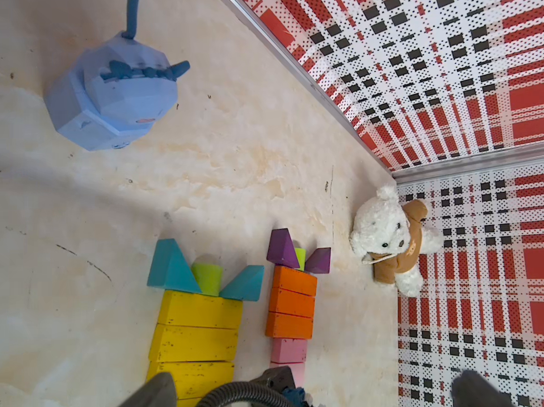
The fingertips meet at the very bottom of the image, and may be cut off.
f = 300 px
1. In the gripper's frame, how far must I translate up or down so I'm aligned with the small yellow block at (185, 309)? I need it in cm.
Down 12.1 cm.
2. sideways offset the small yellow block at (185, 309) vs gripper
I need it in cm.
Left 12.6 cm.
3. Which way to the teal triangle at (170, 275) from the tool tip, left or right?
Left.
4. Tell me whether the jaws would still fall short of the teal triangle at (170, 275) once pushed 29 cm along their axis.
No.
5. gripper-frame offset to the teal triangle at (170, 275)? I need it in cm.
Left 12.8 cm, then down 7.7 cm, then forward 15.8 cm.
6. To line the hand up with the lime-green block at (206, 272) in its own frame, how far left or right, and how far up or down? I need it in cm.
Left 11.4 cm, then down 10.4 cm.
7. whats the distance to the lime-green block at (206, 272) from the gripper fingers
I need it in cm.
~25.2 cm.
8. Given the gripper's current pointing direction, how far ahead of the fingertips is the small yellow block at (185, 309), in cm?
~16.5 cm.
